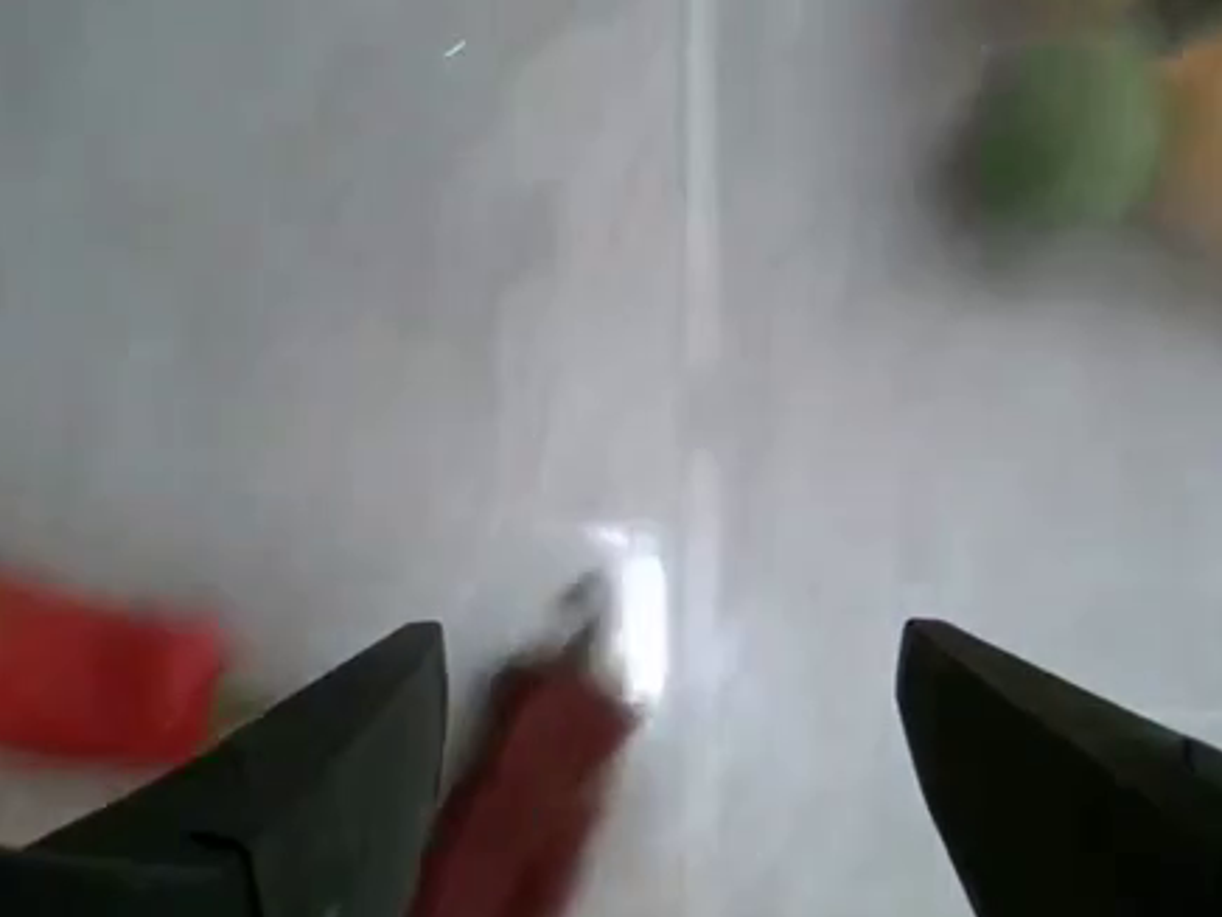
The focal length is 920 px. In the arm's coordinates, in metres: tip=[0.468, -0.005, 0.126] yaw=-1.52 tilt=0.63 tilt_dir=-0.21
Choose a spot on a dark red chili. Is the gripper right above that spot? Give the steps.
Dark red chili: at (519, 814)
Spot straight below the gripper: (564, 700)
Gap right in the image: about -0.009 m
Gap up in the image: about -0.023 m
Image right, in the arm's axes = (cos(yaw), sin(yaw)) = (cos(-1.52), sin(-1.52)) = (0.051, -0.999)
Image up, in the arm's axes = (-sin(yaw), cos(yaw)) = (0.999, 0.051)
Move = gap right * image right + gap up * image up = -0.009 * (0.051, -0.999) + (-0.023) * (0.999, 0.051) = (-0.023, 0.008) m
New position = tip + move = (0.468, -0.005) + (-0.023, 0.008) = (0.445, 0.003) m
Distance to move = sqrt((-0.023)^2 + 0.008^2) = 0.024 m
Lined up (within 0.02 m)? 0.024 >= 0.02, so no
